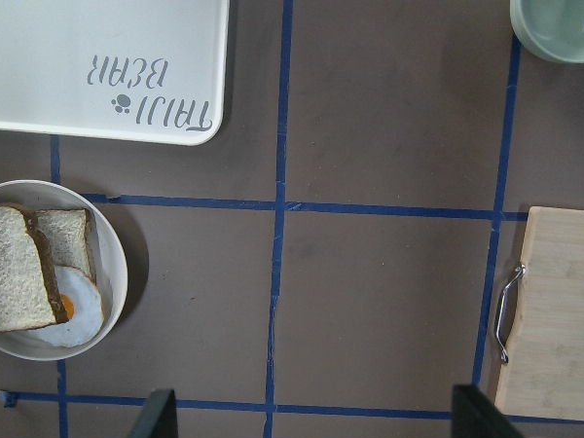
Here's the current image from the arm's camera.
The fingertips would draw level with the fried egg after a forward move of 12.8in.
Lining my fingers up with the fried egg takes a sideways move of 8.9in to the left.
